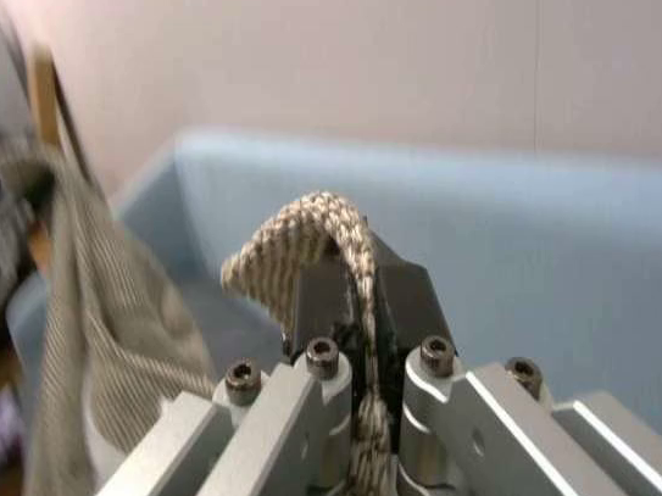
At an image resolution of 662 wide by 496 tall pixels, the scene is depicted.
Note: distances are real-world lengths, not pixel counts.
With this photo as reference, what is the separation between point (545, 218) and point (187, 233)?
3.856 feet

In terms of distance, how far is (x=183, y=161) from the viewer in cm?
129.6

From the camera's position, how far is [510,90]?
0.606m

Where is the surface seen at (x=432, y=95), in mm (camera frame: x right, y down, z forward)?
(177, -200, 704)

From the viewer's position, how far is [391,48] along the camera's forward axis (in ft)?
2.424

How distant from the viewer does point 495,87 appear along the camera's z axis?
24.44 inches

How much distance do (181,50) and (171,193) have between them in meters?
0.363

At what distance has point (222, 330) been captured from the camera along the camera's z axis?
1.045m

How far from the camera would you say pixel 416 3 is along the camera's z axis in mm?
678

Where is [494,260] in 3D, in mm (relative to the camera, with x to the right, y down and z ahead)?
(219, 13, 537)

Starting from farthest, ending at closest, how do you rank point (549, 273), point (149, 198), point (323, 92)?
1. point (149, 198)
2. point (323, 92)
3. point (549, 273)

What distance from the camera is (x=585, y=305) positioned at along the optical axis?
460mm

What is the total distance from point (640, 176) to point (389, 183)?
334 millimetres

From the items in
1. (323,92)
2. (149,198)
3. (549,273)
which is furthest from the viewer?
(149,198)

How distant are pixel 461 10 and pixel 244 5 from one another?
0.606 meters

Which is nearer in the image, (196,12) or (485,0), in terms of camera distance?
(485,0)

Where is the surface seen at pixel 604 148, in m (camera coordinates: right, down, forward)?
(0.363, -0.099, 0.537)

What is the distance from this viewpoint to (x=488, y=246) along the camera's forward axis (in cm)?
54.2

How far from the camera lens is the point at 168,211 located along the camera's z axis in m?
1.329

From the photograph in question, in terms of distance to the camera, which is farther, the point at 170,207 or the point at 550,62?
the point at 170,207

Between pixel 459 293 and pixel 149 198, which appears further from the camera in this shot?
pixel 149 198

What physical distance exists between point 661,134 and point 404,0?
0.404 m

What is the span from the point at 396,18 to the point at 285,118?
15.34 inches
